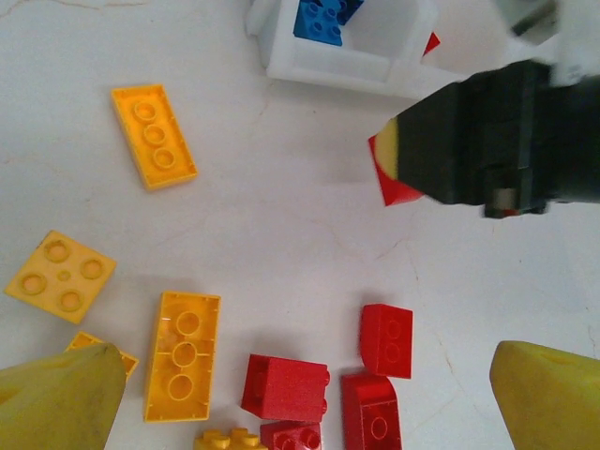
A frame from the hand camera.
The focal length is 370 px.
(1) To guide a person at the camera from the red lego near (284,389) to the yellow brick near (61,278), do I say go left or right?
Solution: Left.
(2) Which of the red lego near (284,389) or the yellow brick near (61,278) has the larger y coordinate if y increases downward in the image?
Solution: The red lego.
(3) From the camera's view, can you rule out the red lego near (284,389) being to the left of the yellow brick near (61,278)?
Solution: Yes.
